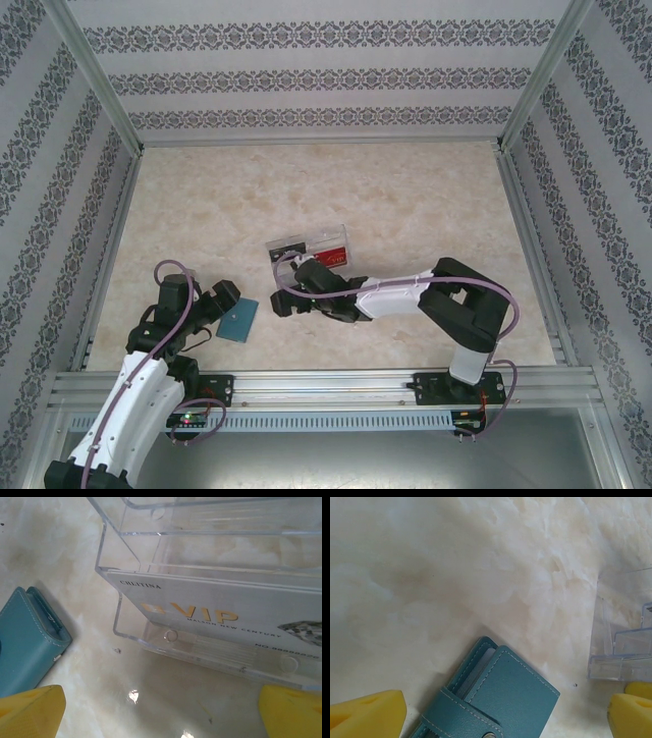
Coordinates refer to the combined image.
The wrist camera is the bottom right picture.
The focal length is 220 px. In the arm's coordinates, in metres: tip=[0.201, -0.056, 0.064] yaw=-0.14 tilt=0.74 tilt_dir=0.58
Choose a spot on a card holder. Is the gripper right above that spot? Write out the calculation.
Card holder: at (497, 704)
Where the gripper would land: (462, 679)
Offset right in the image ~ 0.019 m
Offset up in the image ~ -0.016 m
Image right, in the arm's axes = (cos(yaw), sin(yaw)) = (cos(-0.14), sin(-0.14)) = (0.990, -0.140)
Image up, in the arm's axes = (-sin(yaw), cos(yaw)) = (0.140, 0.990)
Move = offset right * image right + offset up * image up = 0.019 * (0.990, -0.140) + (-0.016) * (0.140, 0.990) = (0.017, -0.018) m
Goal = tip + move = (0.201, -0.056) + (0.017, -0.018) = (0.218, -0.074) m
Distance to move = sqrt(0.017**2 + (-0.018)**2) = 0.025 m
Lined up (within 0.02 m)? 0.025 >= 0.02, so no
